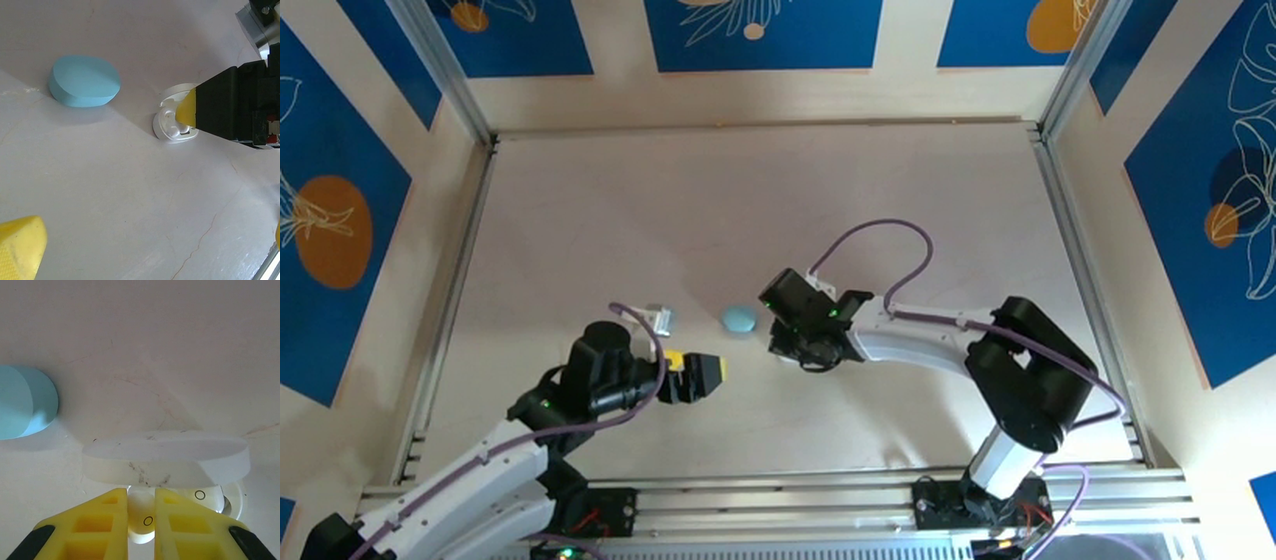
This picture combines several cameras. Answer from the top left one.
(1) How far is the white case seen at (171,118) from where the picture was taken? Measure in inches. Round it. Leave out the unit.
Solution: 10
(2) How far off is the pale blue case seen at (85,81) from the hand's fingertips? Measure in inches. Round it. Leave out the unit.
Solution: 6
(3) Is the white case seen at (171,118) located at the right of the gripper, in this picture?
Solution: Yep
